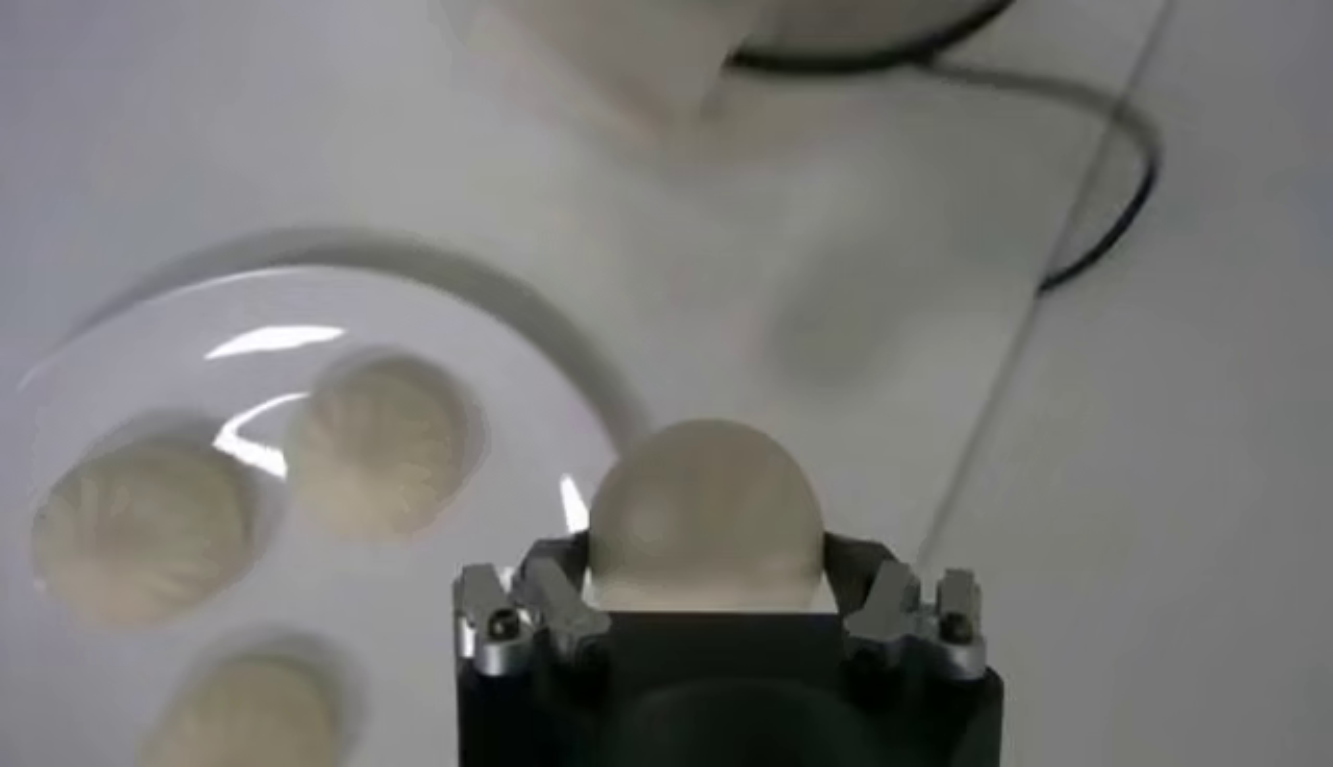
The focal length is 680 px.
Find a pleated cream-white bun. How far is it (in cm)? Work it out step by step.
Pixel: (140, 526)
Edges: (123, 450), (158, 621)
Span in pixels = √((158 − 123)² + (621 − 450)²) = 175 px
Real span ≈ 9.1 cm
Distance = focal length × real span / span in pixels = 680 × 9.1 / 175 = 35.4 cm
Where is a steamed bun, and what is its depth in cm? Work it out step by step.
Pixel: (378, 430)
Edges: (373, 363), (373, 538)
Span in pixels = 538 − 363 = 175 px
Real span ≈ 9.7 cm
Distance = focal length × real span / span in pixels = 680 × 9.7 / 175 = 37.7 cm
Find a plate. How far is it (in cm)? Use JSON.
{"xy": [200, 365], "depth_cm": 34.5}
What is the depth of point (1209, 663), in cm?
55.5
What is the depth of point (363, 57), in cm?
37.3
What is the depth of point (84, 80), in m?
0.339
